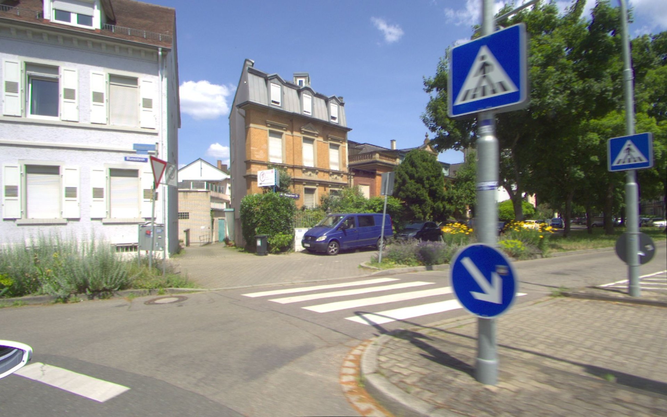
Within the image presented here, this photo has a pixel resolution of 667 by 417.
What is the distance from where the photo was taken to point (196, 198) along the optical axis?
37.5 metres

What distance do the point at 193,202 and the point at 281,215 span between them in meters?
24.9

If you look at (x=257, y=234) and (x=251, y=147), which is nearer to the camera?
(x=257, y=234)

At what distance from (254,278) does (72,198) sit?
859cm

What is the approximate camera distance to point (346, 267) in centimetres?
1159

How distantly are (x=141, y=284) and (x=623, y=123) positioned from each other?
72.4 feet

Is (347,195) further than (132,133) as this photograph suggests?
Yes

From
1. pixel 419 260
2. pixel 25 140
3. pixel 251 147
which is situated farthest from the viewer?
pixel 251 147

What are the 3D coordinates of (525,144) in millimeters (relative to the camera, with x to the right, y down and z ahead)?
(9077, -3206, 16169)

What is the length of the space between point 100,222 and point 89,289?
7210mm

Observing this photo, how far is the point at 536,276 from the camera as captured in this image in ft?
30.8

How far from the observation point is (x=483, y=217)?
44.3 meters

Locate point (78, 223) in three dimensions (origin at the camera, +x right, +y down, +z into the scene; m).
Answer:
(-9.73, 0.30, 12.99)

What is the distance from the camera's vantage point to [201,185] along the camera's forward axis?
1742 inches

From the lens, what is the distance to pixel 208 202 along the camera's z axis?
37624 millimetres

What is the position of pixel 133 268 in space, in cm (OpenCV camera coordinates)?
(-473, 121, 805)

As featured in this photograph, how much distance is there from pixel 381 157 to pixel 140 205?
63.6 ft

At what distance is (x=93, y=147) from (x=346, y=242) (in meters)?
10.9

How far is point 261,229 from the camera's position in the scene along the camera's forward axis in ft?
52.2

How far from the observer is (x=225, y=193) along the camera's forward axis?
5471 centimetres

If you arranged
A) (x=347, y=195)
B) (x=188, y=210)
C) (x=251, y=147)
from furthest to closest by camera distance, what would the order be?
(x=188, y=210)
(x=347, y=195)
(x=251, y=147)

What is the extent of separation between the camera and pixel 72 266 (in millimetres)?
6961

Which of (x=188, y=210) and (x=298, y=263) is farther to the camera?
(x=188, y=210)
